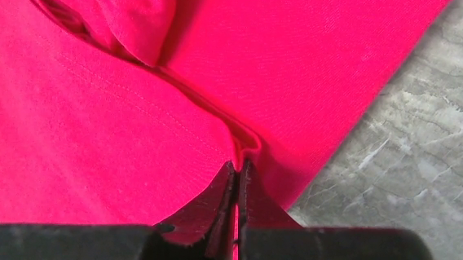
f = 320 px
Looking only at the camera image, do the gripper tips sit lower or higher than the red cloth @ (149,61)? Lower.
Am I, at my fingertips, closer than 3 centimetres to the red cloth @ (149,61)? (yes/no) No.
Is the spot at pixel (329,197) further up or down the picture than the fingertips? Down.
